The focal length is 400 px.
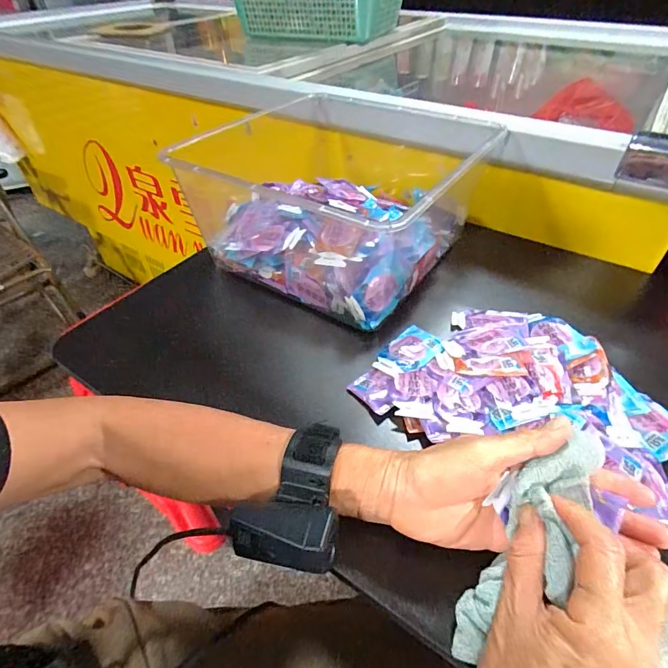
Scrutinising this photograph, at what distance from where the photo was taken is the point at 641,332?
491mm

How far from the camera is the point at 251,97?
0.67m

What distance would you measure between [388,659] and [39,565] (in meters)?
0.99

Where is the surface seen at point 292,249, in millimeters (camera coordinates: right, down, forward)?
(-46, -94, 446)

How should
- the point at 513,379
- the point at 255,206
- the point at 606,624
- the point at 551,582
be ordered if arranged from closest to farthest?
the point at 606,624
the point at 551,582
the point at 513,379
the point at 255,206

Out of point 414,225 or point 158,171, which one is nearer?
point 414,225

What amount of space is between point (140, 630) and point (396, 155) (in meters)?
0.66

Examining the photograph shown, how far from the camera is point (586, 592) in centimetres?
19.9

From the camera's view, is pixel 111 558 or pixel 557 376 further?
pixel 111 558

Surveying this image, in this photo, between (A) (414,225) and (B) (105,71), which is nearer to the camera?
(A) (414,225)

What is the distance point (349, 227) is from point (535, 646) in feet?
1.17

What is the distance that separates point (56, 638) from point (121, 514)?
728 millimetres

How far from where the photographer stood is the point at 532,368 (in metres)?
0.38

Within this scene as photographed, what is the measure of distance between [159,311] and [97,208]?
991mm

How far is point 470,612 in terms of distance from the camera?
241mm

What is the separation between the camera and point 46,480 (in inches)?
10.26

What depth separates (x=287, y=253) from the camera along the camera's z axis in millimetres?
453

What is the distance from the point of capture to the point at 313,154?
2.223 ft

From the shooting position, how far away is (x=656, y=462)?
0.32 metres

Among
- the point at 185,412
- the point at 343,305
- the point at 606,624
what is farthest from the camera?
the point at 343,305

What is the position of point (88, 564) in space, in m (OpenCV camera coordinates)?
(-0.572, 0.538, 0.936)

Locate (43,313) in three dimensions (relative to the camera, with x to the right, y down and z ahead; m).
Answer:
(-1.016, -0.071, 1.406)

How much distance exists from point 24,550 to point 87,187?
3.329 feet
